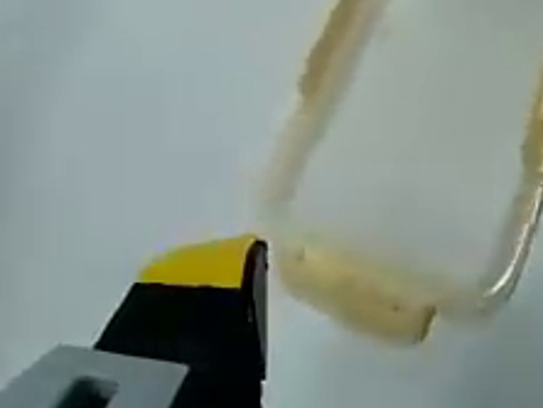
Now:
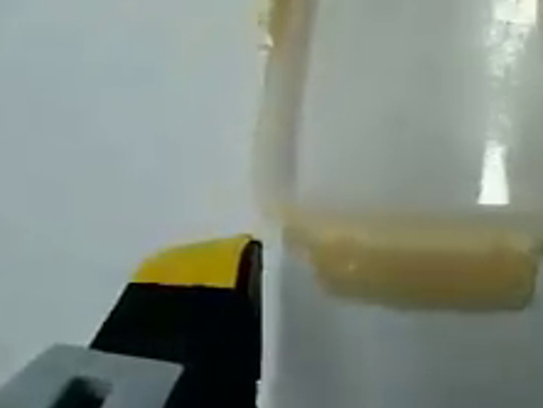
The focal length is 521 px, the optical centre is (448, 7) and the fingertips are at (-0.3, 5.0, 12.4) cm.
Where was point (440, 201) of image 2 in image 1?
[386, 252]
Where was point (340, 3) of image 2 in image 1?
[366, 88]
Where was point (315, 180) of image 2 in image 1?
[302, 213]
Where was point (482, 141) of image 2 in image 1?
[434, 217]
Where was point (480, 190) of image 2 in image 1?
[417, 253]
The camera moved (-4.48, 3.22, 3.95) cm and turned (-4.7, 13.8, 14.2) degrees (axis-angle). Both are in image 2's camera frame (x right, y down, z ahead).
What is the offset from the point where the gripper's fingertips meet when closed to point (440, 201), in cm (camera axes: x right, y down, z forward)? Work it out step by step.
Same point in image 1: (386, 252)
Lens distortion: significant, but it mostly cancels in the depth
With the camera's turn undone = (386, 252) rotated by (4.7, -13.8, -14.2) degrees = (318, 235)
Disparity in x = 318 - 440 = -122 px
Pixels from centre = 318 - 448 = -130 px
Depth = (focal length · move right - pixels from centre · move ahead) / disparity = (521 · (-4.48) - (-130) · 3.95) / (-122) = (-2334.08 - (-513.5)) / (-122) = -1820.58 / (-122) = 14.9 cm
Right of the camera ≈ -0.2 cm
Down from the camera ≈ 5.8 cm
Offset = (right, down, depth) - fingertips = (-0.2, 5.8, 14.9) - (-0.3, 5.0, 12.4) = (0.1, 0.8, 2.5) cm
Between the fingers? no
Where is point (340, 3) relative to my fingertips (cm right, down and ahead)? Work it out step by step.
Same point in image 1: (366, 88)
Lens distortion: small
With the camera's turn undone = (366, 88) rotated by (4.7, -13.8, -14.2) degrees = (252, 83)
Disparity in x = 252 - 340 = -88 px
Pixels from centre = 252 - 448 = -196 px
Depth = (focal length · move right - pixels from centre · move ahead) / disparity = (521 · (-4.48) - (-196) · 3.95) / (-88) = (-2334.08 - (-774.2)) / (-88) = -1559.88 / (-88) = 17.7 cm
Right of the camera = (x - centre x) · depth / focal length = (340 - 448) · 17.7 / 521 = -3.7 cm
Down from the camera = (y - centre y) · depth / focal length = (3 - 7) · 17.7 / 521 = -0.1 cm
Offset = (right, down, depth) - fingertips = (-3.7, -0.1, 17.7) - (-0.3, 5.0, 12.4) = (-3.4, -5.1, 5.3) cm
Between the fingers? no
